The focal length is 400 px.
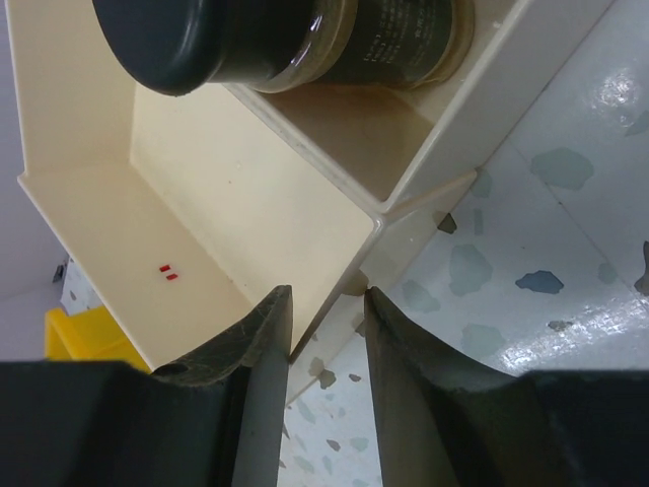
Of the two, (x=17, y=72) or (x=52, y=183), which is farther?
(x=52, y=183)

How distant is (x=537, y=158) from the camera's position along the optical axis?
137 mm

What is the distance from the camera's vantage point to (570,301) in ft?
0.474

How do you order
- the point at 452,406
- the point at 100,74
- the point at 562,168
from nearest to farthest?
the point at 452,406, the point at 562,168, the point at 100,74

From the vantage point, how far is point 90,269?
23.3cm

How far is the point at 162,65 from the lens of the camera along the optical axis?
74 mm

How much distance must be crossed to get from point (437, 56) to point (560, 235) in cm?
7.5

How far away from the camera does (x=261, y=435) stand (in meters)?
0.080

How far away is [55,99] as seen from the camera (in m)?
0.237

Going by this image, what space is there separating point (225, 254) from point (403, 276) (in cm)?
13.0

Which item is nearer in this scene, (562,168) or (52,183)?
(562,168)

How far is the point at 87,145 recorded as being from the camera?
0.273m

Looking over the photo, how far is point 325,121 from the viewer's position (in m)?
0.115

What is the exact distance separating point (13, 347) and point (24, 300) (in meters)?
0.069

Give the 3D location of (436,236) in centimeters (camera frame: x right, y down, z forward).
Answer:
(4.4, -0.5, 17.0)

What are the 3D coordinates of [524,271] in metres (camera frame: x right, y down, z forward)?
(0.073, 0.008, 0.152)

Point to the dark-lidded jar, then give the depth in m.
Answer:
[274, 40], 0.081 m

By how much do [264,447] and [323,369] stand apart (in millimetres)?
159
